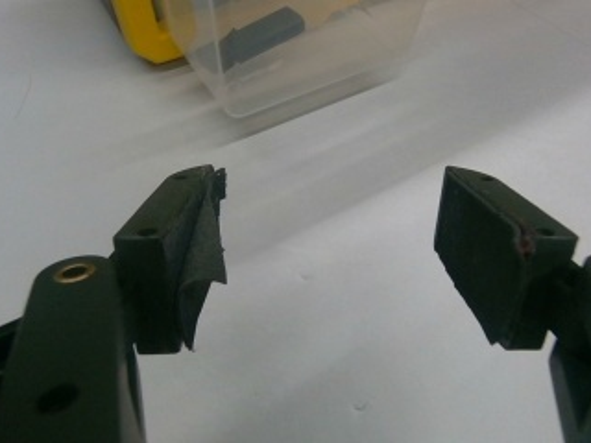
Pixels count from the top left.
Question: Which of these two is further from the camera: pixel (x=4, y=95), pixel (x=113, y=30)?
Answer: Looks like pixel (x=113, y=30).

Question: What's the camera depth reading for pixel (x=309, y=235)?
Answer: Roughly 18.4 centimeters.

Question: Nearer to camera: pixel (x=296, y=366), or pixel (x=418, y=96)?
Answer: Pixel (x=296, y=366) is the nearer one.

Question: Say whether pixel (x=436, y=130) is located less than 9.8 centimeters from the camera that shot this.
Answer: No

